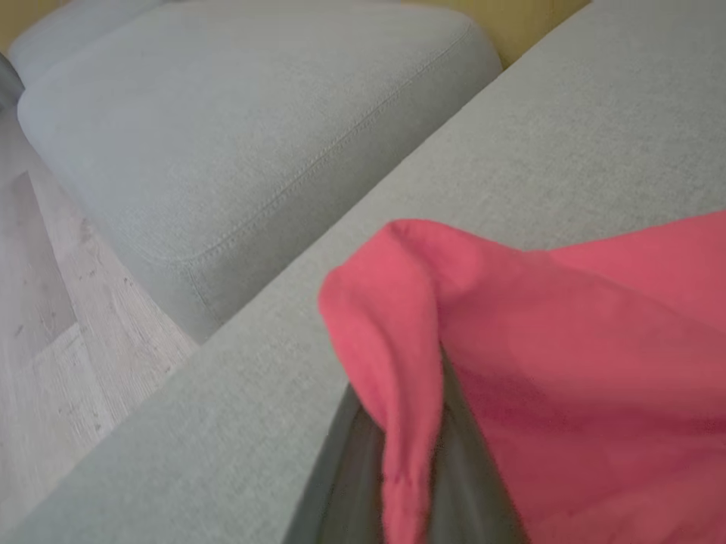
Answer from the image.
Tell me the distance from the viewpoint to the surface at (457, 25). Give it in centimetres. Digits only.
50.6
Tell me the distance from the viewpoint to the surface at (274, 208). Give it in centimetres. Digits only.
39.3
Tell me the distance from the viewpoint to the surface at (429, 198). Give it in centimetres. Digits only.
25.9
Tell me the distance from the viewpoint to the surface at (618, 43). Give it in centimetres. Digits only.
30.3
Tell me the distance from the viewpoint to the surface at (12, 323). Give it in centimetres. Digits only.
101.9
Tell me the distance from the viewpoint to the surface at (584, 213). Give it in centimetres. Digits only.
19.7
